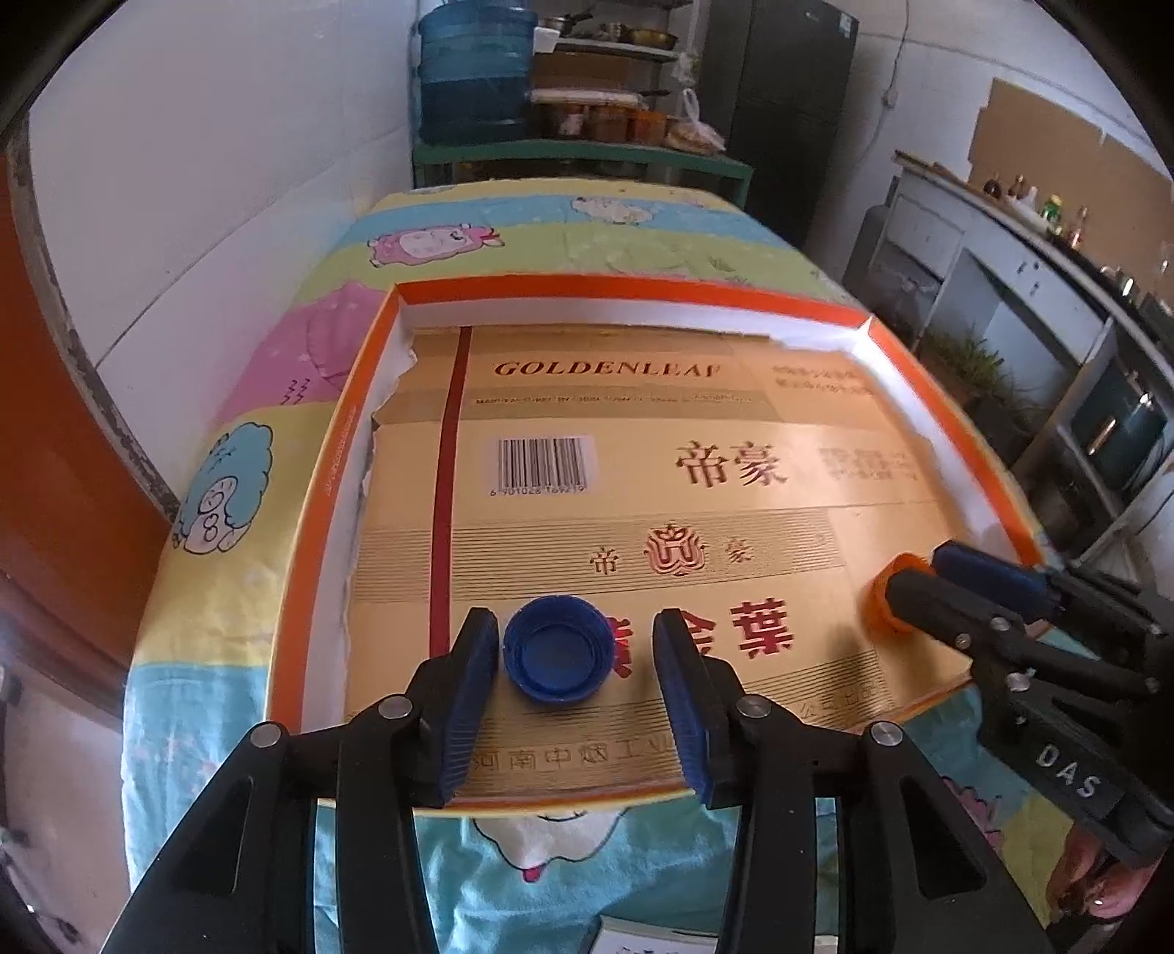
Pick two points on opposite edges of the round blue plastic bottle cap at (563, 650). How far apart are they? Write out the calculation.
True size: about 3.0 cm
Edges: (502, 650), (615, 650)
Size in the image = 615 - 502 = 113 px
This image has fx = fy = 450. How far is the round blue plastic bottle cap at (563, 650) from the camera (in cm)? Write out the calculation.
Depth = focal length * true size / size in the image = 450 * 3.0 / 113 = 11.9 cm
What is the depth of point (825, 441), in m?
0.20
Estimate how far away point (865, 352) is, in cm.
24.9
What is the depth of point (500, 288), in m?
0.22
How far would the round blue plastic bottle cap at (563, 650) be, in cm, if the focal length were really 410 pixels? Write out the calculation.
Depth = focal length * true size / size in the image = 410 * 3.0 / 113 = 10.9 cm
